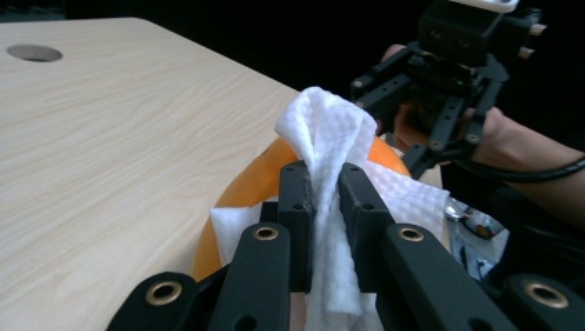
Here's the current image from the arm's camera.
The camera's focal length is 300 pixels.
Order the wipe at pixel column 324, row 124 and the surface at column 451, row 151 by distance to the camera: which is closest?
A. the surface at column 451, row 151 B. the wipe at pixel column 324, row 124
B
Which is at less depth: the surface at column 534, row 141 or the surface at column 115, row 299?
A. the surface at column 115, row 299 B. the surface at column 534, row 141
A
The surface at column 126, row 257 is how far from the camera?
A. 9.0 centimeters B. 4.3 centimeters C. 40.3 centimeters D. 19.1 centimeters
D
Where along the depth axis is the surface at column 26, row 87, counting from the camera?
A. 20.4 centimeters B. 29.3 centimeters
B
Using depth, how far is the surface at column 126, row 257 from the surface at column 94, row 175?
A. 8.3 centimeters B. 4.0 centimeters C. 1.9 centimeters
A
